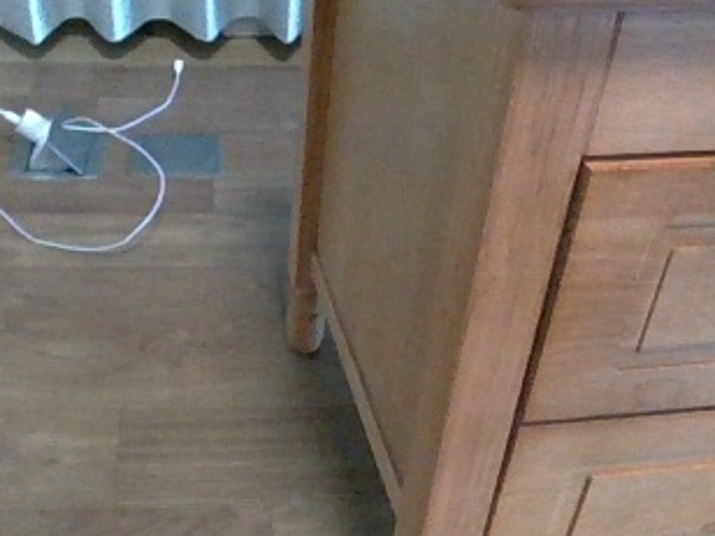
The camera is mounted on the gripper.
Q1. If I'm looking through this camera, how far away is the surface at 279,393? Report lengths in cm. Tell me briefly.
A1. The surface at 279,393 appears at a camera distance of 89.4 centimetres.

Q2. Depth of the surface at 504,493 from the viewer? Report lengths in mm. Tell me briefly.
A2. The surface at 504,493 sits 520 millimetres from the camera.

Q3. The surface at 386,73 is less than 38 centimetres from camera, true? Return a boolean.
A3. false

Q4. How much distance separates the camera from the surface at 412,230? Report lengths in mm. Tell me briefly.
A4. The surface at 412,230 has a depth from the camera of 527 millimetres.

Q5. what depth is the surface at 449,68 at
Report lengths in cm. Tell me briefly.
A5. The distance from the camera to the surface at 449,68 is 43.9 centimetres.

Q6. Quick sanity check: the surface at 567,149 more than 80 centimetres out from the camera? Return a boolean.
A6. false

